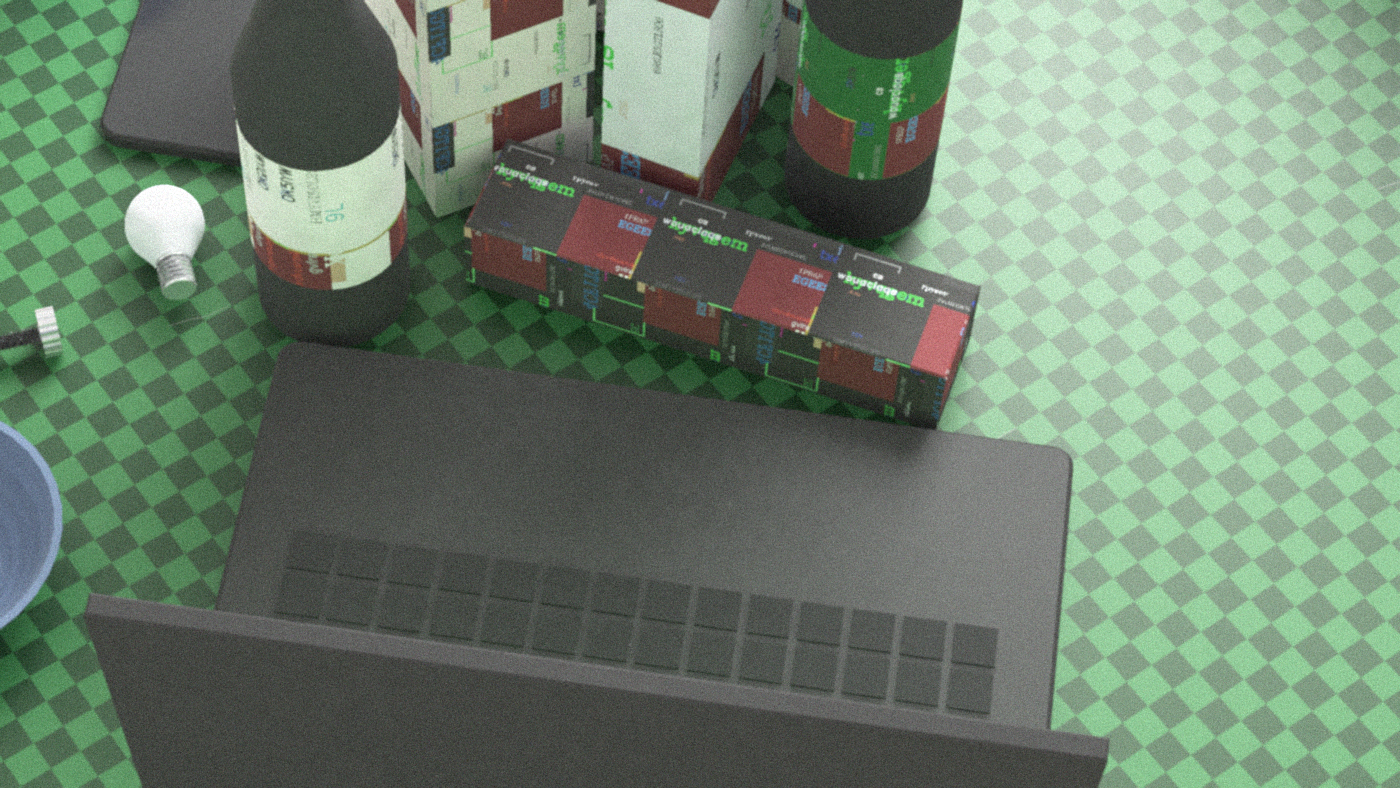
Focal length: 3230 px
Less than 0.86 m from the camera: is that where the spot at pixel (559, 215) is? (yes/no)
No
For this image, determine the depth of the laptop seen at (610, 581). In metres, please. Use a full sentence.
The camera sees the laptop seen at (610, 581) at a depth of 1.19 m.
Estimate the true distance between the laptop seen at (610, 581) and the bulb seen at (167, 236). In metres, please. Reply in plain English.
Straight-line distance, the laptop seen at (610, 581) to the bulb seen at (167, 236): 0.23 m.
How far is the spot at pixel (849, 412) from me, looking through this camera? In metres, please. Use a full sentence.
Measured from the camera, the spot at pixel (849, 412) is 1.25 m away.
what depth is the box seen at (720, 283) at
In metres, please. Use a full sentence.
Relative to the camera, the box seen at (720, 283) sits at a depth of 1.23 m.
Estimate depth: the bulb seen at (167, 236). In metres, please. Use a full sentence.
The distance between the camera and the bulb seen at (167, 236) comes out to 1.25 m.
